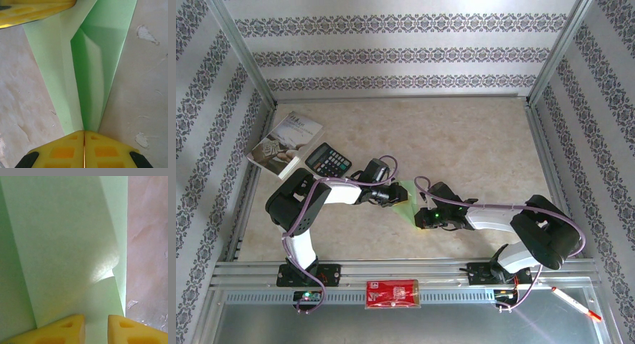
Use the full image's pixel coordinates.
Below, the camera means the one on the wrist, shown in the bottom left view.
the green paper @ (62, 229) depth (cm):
7.5
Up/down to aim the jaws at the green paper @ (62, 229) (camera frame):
up
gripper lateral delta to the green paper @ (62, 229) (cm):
left by 1.3
